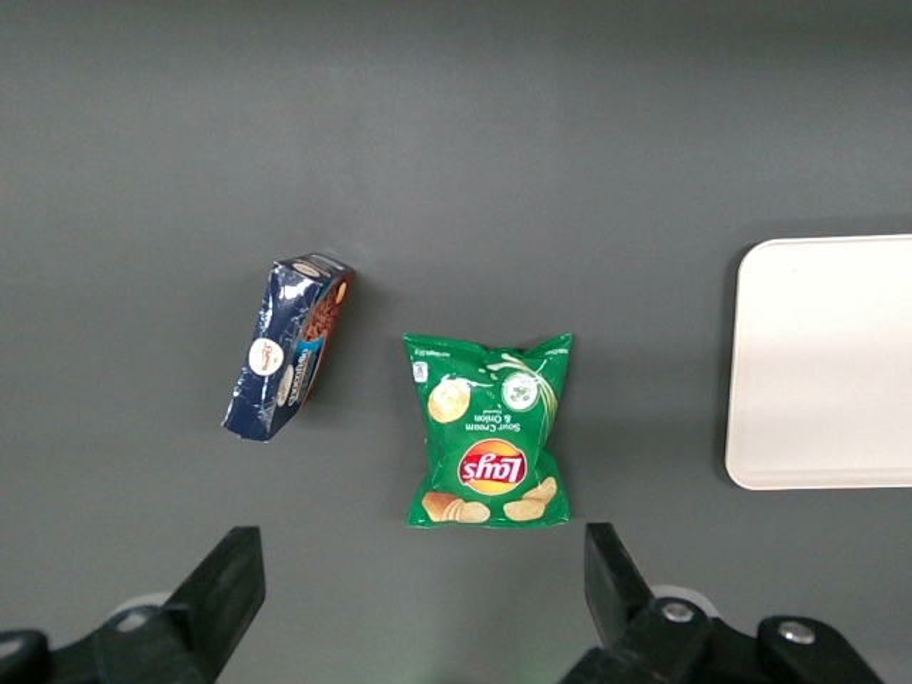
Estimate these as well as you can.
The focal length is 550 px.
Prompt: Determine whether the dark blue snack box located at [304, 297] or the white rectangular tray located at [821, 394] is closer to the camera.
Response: The dark blue snack box.

